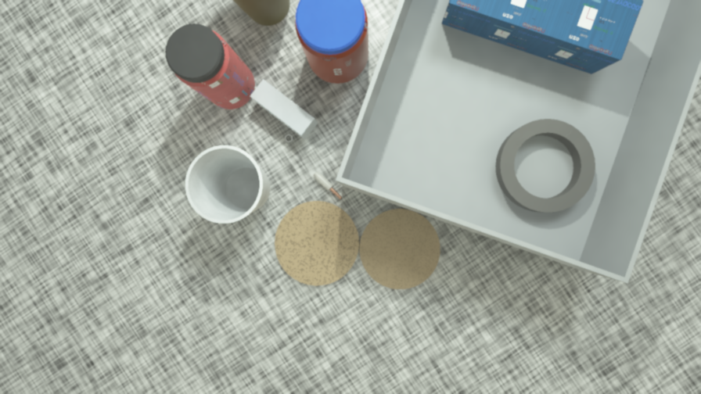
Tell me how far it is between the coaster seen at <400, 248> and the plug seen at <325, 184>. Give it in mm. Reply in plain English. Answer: It's about 119 mm.
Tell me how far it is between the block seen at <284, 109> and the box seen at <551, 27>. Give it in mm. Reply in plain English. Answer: It's about 304 mm.
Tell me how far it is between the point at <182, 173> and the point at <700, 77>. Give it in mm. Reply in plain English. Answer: It's about 635 mm.
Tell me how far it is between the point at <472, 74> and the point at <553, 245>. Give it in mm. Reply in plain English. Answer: It's about 226 mm.
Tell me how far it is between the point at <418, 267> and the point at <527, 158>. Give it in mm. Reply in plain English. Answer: It's about 185 mm.
